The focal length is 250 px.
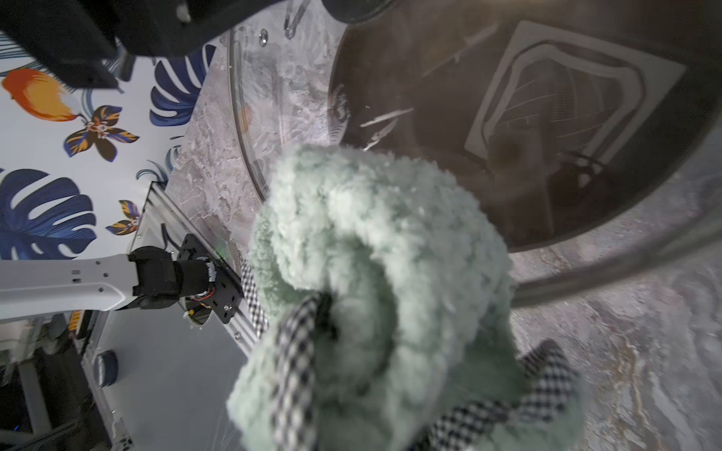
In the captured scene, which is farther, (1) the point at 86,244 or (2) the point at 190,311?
(1) the point at 86,244

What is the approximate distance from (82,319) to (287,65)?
903 millimetres

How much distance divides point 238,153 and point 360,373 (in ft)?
1.644

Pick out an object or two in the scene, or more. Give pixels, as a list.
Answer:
- pale diamond-shaped emblem [567,97]

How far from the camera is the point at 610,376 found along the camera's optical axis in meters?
0.237

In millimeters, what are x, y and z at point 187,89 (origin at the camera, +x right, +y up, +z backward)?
(-382, 288, -593)

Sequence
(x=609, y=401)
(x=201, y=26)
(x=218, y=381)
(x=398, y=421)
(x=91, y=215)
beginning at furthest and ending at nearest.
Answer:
(x=91, y=215) > (x=218, y=381) > (x=609, y=401) > (x=201, y=26) > (x=398, y=421)

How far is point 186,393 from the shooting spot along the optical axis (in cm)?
51.1

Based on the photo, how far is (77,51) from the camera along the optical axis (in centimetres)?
8.4

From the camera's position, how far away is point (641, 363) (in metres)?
0.228

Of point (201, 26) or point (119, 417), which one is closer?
point (201, 26)

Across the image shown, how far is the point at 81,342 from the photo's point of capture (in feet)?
2.461

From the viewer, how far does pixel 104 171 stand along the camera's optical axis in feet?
1.803

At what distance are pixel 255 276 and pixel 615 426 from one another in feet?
1.143

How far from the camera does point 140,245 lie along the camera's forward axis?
63.5 centimetres

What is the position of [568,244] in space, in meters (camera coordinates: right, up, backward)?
(0.224, -0.023, -0.258)

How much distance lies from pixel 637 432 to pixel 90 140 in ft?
2.936

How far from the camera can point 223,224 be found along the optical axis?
491 mm
